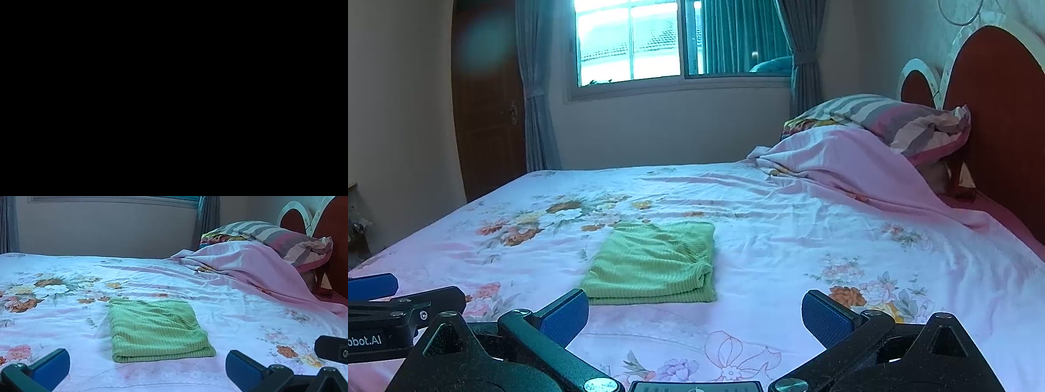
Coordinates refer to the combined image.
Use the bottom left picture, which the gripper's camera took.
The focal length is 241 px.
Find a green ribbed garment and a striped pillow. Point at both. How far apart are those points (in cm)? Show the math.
Green ribbed garment: pixel (158, 332), depth ≈ 52.8 cm
Striped pillow: pixel (274, 235), depth ≈ 104.9 cm
Offset in the image plane ≈ 70.7 cm
Depth offset = 104.9 − 52.8 = 52.1 cm
Straight-line distance = √(offset in the image plane² + depth offset²) = √(70.7² + 52.1²) = 87.8 cm
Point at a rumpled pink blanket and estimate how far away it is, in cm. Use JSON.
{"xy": [245, 266], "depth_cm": 98.5}
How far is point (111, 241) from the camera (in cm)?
209.9
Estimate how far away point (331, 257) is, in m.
0.991
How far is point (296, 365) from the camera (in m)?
0.455
